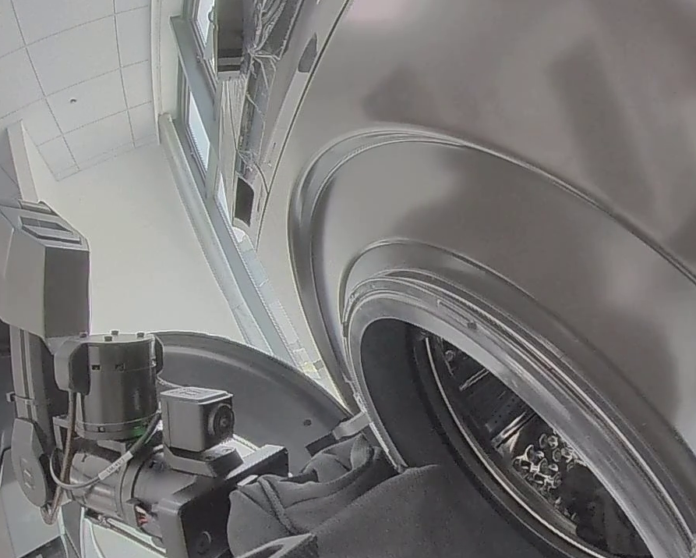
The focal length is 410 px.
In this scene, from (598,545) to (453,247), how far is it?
0.330 metres

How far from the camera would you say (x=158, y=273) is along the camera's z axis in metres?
3.846

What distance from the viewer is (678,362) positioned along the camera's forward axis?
7.1cm

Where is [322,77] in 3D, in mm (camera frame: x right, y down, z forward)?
(-14, -79, 161)

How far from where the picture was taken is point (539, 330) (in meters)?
0.121

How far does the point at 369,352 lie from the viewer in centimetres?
31.2

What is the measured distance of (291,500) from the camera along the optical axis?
19.2 cm

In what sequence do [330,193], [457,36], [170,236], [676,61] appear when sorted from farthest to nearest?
[170,236], [330,193], [457,36], [676,61]

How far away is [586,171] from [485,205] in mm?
40

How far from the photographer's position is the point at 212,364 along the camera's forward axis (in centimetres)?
41.2

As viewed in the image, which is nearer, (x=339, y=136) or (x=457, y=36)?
(x=457, y=36)

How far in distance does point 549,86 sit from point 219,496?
0.779ft

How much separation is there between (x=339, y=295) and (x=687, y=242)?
0.255 metres

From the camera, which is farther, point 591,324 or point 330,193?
point 330,193

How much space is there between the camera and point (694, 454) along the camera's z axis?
2.96 inches

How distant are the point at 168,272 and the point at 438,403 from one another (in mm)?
3900

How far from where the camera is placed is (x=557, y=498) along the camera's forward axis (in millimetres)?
340

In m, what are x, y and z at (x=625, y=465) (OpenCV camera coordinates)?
(0.086, 0.061, 0.100)

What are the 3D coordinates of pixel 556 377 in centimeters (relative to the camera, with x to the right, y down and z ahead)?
(6.8, 3.2, 11.9)

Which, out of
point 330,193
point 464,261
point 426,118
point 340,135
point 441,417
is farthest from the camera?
point 441,417

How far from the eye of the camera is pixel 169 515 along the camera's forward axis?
182 millimetres

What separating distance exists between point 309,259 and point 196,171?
3.910m
